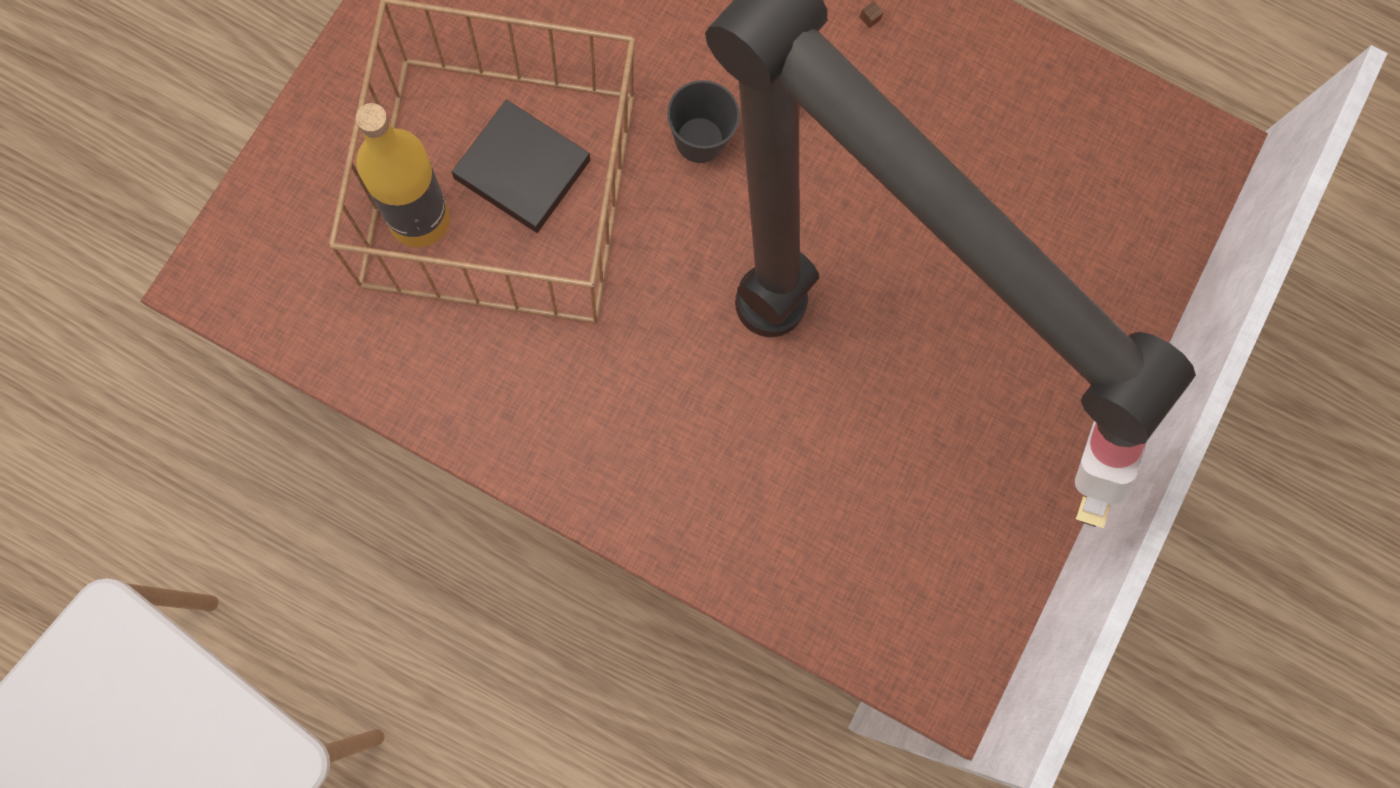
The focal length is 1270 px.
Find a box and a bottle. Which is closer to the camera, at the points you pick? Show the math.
Box: at (521, 166), depth ≈ 155.5 cm
Bottle: at (400, 180), depth ≈ 136.0 cm
Depths: 136.0 < 155.5
Closer: bottle
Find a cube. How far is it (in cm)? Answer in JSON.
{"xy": [871, 14], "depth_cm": 163.0}
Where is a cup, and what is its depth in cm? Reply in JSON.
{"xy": [702, 119], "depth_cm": 160.5}
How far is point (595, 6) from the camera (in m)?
1.633
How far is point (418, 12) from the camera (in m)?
1.617
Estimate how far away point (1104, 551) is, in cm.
140.4
